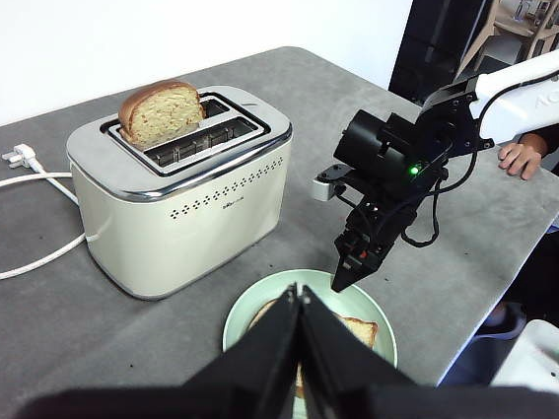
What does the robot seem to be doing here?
Putting bread in a toaster
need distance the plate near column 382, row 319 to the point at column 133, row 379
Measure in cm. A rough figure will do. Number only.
29
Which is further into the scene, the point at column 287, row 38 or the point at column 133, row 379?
point at column 287, row 38
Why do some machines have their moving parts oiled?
Oil reduces friction, so the parts wear down more slowly.
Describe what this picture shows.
A robot arm with a black gripper reaches over a plate on a grey table, next to a cream toaster with a slice of bread sticking out of it.
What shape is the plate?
Round
